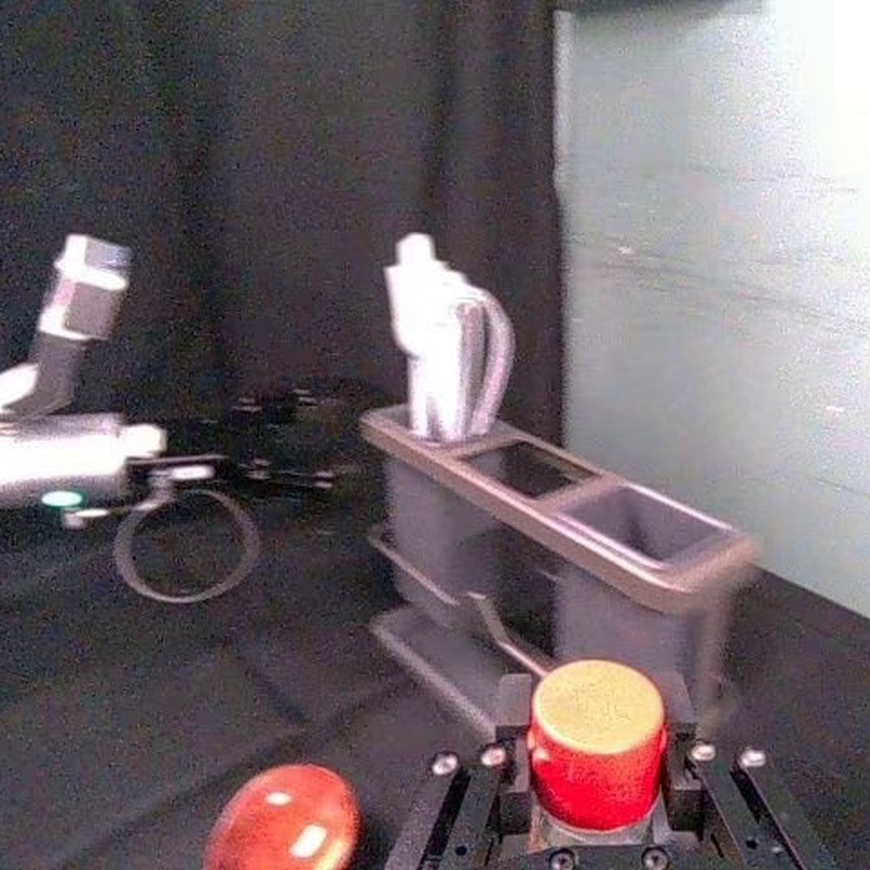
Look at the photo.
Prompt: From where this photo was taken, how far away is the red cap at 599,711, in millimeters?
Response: Approx. 139 mm.

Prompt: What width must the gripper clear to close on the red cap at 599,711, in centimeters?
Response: Approx. 2.6 cm.

